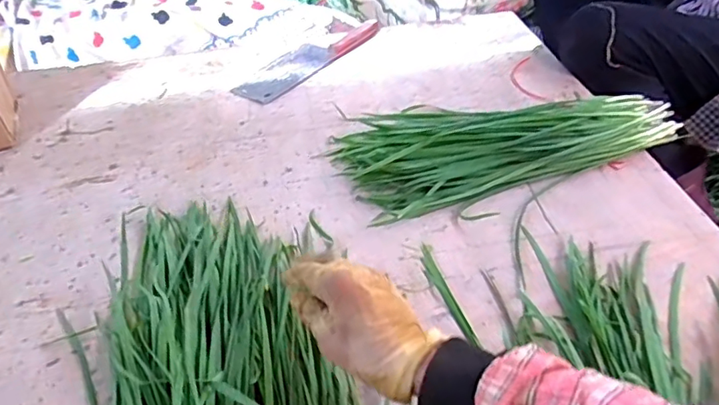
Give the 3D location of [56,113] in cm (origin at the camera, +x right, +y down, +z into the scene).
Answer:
(-45.6, -13.4, 80.0)

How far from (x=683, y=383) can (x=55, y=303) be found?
590 mm

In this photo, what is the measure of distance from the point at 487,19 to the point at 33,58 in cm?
106.2

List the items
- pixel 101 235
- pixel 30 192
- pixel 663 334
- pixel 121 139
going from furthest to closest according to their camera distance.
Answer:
pixel 121 139
pixel 30 192
pixel 101 235
pixel 663 334

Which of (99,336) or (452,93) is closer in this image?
(99,336)

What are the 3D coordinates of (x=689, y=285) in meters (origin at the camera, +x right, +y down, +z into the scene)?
(0.325, 0.081, 0.523)

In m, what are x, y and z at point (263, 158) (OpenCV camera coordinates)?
(-0.127, -0.058, 0.706)

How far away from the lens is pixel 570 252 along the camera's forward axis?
559mm

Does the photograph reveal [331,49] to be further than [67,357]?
Yes

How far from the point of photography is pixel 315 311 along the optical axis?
0.395m

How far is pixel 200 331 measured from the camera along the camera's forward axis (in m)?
0.462

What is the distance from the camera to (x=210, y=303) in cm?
49.2

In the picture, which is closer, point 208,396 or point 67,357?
point 208,396

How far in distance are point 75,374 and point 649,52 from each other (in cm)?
82.0

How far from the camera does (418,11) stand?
3.962 ft

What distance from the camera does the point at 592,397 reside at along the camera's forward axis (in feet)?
0.943

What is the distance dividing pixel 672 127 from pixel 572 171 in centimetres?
14.0

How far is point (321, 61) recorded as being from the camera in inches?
34.71

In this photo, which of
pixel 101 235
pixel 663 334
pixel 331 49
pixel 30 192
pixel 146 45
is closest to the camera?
pixel 663 334

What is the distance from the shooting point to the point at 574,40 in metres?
0.803

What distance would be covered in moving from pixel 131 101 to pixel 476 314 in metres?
0.621

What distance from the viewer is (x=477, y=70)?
0.837 metres

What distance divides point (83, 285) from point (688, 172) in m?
0.917
